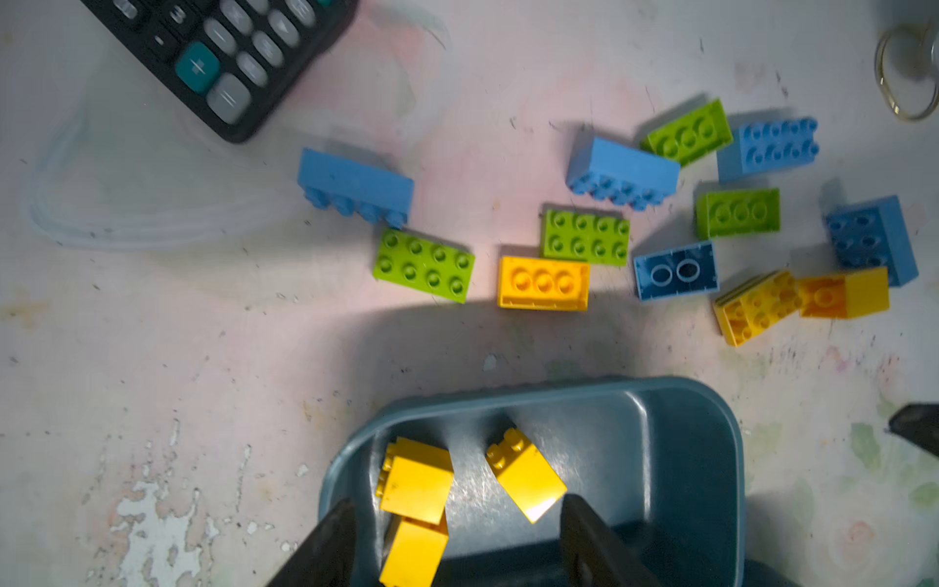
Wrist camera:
Query: Suppose the right side of the image were blacked out. Would the black calculator seen at (230, 52) be hidden? Answer in JSON.
Result: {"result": "no"}
Query: If the photo were rotated a quarter turn clockwise, would the black calculator seen at (230, 52) end up nearer the bottom or top? Answer in JSON.
Result: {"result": "top"}
